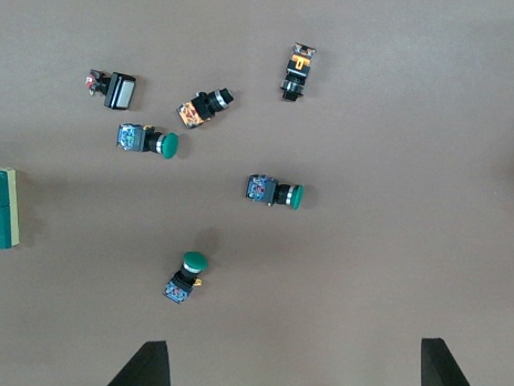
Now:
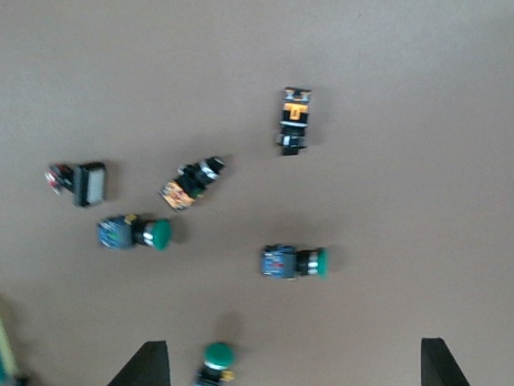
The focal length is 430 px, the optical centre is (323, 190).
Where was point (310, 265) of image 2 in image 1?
[288, 195]
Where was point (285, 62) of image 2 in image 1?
[299, 24]
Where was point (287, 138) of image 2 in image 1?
[289, 83]
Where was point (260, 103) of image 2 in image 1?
[273, 53]
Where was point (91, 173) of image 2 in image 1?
[124, 82]
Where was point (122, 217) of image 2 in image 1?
[140, 126]
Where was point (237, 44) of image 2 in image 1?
[264, 2]
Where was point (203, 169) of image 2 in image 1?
[216, 97]
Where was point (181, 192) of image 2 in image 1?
[194, 111]
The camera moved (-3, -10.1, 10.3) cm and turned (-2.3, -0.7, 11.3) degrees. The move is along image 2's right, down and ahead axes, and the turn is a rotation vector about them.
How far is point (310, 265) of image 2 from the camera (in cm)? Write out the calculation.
Match in image 1: (288, 195)
Lens distortion: small
Without the rotation = (288, 195) rotated by (2.3, 0.7, -11.3) degrees = (293, 184)
Parallax in y = 184 - 265 = -81 px
Pixels from centre = 184 - 190 = -6 px
Depth = (focal length * move down - pixels from centre * move ahead) / parallax = (430 * (-10.1) - (-6) * 10.3) / (-81) = (-4343 - (-61.8)) / (-81) = -4281.2 / (-81) = 52.9 cm
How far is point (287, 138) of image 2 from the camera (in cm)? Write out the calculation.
Match in image 1: (289, 83)
Lens distortion: small
Without the rotation = (289, 83) rotated by (2.3, 0.7, -11.3) degrees = (272, 73)
Parallax in y = 73 - 138 = -65 px
Pixels from centre = 73 - 190 = -117 px
Depth = (focal length * move down - pixels from centre * move ahead) / parallax = (430 * (-10.1) - (-117) * 10.3) / (-65) = (-4343 - (-1205.1)) / (-65) = -3137.9 / (-65) = 48.3 cm
